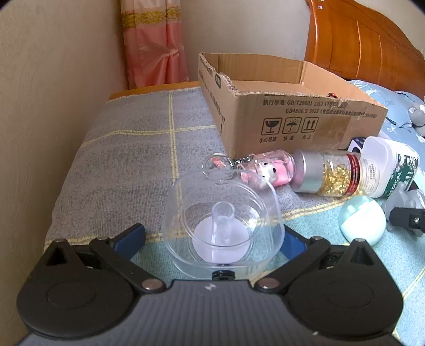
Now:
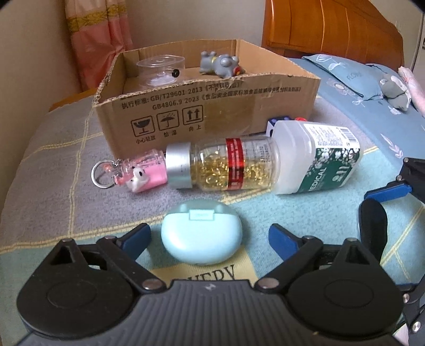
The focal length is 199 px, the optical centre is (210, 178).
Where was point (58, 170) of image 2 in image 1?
[147, 158]
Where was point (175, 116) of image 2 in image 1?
[298, 122]
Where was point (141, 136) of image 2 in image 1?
[266, 136]
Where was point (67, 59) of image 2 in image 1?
[118, 54]
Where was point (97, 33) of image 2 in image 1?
[153, 34]
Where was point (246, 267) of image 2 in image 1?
hidden
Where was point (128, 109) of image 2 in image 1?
[267, 106]
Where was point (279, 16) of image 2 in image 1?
[322, 41]
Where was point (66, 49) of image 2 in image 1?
[118, 44]
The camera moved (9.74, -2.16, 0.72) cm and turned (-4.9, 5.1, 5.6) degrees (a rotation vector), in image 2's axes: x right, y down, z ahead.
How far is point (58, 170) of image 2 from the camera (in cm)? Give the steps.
In image 1: (147, 158)
Lens distortion: too large to triangulate
Depth: about 19.0 cm
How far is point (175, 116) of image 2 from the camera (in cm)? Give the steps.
In image 1: (298, 122)
Lens distortion: too large to triangulate
Depth: about 17.3 cm
